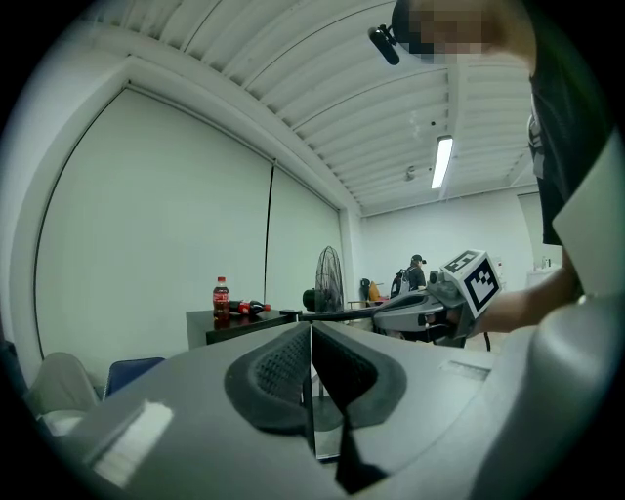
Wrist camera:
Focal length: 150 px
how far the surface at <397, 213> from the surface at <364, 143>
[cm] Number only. 211.1
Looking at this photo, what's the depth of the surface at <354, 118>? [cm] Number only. 135.4
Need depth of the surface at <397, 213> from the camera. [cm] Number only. 323.2
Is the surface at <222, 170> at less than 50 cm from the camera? no
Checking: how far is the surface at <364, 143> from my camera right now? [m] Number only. 1.711
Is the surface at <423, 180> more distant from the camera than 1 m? yes
